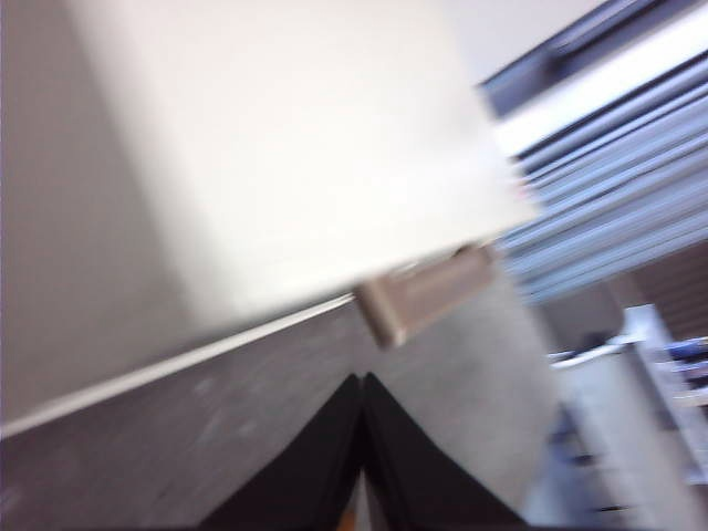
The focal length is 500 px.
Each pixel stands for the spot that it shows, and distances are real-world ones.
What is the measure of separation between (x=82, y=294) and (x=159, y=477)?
0.206 m

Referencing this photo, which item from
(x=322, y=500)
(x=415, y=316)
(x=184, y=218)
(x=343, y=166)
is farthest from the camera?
(x=415, y=316)

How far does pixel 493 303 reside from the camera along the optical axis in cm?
84.2

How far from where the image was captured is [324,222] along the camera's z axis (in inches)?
5.83

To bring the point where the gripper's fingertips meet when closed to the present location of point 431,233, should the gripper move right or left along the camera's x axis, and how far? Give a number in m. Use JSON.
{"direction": "right", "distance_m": 0.028}

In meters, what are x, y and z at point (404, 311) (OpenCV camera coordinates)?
(0.016, 0.017, 0.191)

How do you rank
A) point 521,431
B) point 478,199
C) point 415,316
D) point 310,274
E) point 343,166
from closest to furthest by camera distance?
point 310,274, point 343,166, point 415,316, point 478,199, point 521,431

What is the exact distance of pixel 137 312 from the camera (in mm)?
116

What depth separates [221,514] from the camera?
0.232 feet

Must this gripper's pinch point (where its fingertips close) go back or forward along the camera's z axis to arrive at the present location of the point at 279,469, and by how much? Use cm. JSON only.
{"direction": "back", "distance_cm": 4.2}

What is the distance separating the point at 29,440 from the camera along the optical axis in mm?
246

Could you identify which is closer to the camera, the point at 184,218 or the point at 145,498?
the point at 184,218

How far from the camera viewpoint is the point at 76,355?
133 mm

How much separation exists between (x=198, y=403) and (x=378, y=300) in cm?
20.0

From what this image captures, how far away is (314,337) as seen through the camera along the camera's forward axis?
447 millimetres

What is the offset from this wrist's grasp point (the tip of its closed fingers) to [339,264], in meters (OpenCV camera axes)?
(-0.008, -0.030, 0.023)

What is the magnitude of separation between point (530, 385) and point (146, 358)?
0.784 metres

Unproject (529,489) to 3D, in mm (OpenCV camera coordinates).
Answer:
(217, 292, 659)

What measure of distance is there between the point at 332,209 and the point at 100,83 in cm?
7.0

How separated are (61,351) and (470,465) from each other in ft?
1.702

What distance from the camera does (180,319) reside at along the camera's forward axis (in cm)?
11.1

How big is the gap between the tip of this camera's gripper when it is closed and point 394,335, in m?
0.057

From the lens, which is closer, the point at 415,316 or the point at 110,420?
the point at 415,316

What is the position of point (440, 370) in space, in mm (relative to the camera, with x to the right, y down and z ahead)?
(95, 126, 609)

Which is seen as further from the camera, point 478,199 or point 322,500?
point 478,199

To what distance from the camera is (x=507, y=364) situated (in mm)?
776

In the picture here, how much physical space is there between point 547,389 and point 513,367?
0.397 ft
